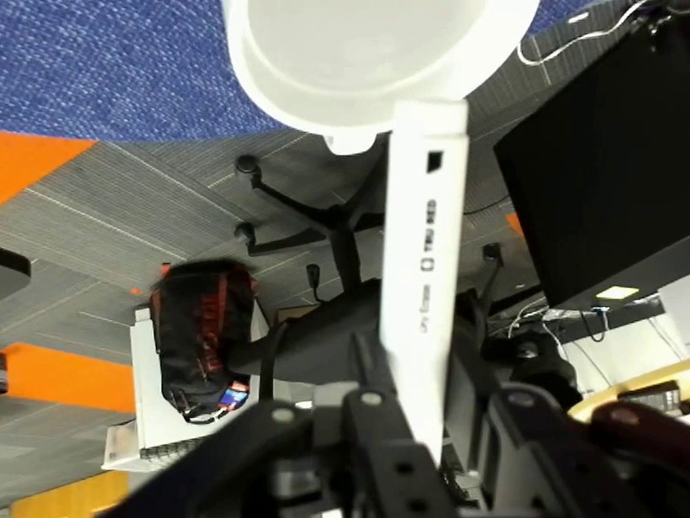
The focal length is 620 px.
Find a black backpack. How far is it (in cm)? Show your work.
Position in the image: (202, 293)
Opposite edges: (198, 261), (216, 419)
Apparent size = √((216 - 198)² + (419 - 261)²) = 159 px
Physical size ≈ 57.1 cm
Depth = focal length × physical size / apparent size = 620 × 57.1 / 159 = 222.7 cm
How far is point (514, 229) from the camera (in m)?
2.292
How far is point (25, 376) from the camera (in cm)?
313.1
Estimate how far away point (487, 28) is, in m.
0.187
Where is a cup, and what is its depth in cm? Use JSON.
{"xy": [334, 57], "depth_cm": 19.8}
